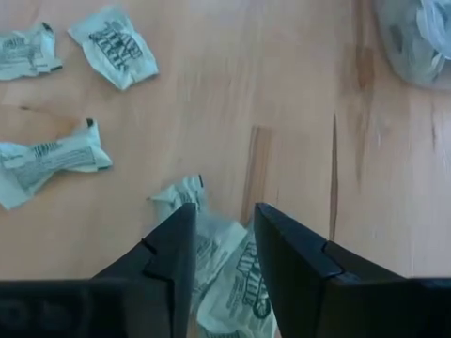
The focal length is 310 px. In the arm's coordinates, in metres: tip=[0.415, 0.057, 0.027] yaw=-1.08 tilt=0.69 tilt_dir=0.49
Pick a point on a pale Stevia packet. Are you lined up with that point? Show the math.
Pale Stevia packet: at (120, 56)
Spot straight below the gripper: (227, 227)
Offset right in the picture ~ -0.056 m
Offset up in the picture ~ 0.091 m
Picture right, in the arm's axes = (cos(yaw), sin(yaw)) = (cos(-1.08), sin(-1.08)) = (0.471, -0.882)
Picture up, in the arm's axes = (-sin(yaw), cos(yaw)) = (0.882, 0.471)
Move = offset right * picture right + offset up * picture up = -0.056 * (0.471, -0.882) + 0.091 * (0.882, 0.471) = (0.054, 0.092) m
Target = tip + move = (0.415, 0.057) + (0.054, 0.092) = (0.469, 0.149) m
Distance to move = sqrt(0.054**2 + 0.092**2) = 0.107 m
Lined up (within 0.02 m)? 0.107 >= 0.02, so no
